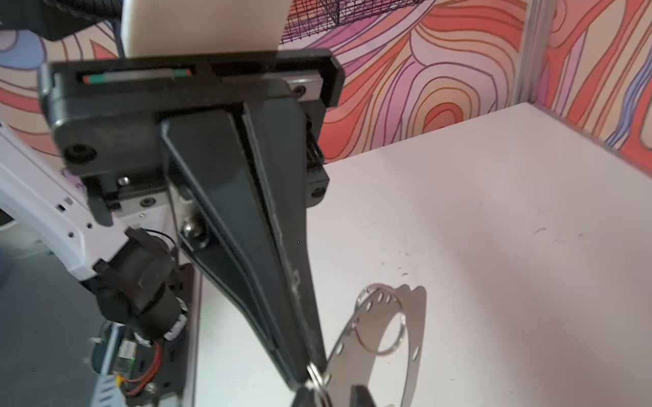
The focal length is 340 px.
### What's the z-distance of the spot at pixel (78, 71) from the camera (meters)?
0.101

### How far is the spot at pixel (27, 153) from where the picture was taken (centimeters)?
34.6

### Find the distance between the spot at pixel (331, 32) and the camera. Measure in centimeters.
62.6

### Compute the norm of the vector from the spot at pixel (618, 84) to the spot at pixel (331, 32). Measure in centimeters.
49.8

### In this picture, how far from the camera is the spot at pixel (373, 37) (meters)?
0.648

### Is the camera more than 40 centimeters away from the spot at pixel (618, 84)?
yes

